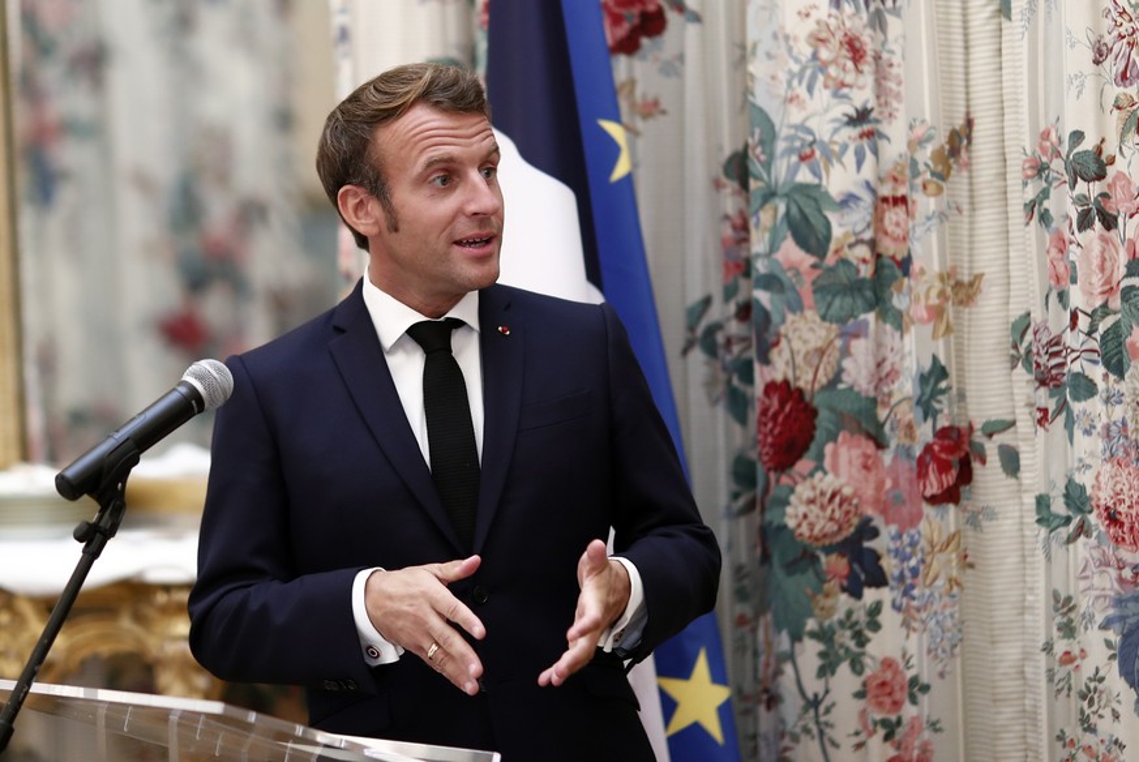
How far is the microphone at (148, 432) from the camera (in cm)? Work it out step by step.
Edges: (60, 494), (228, 368)
Real span across the view ~ 18.1 cm
Span in pixels = sqrt((228 - 60)**2 + (494 - 368)**2) = 210 px
Focal length ~ 3280 px
Depth = focal length * real span / span in pixels = 3280 * 18.1 / 210 = 282.7 cm
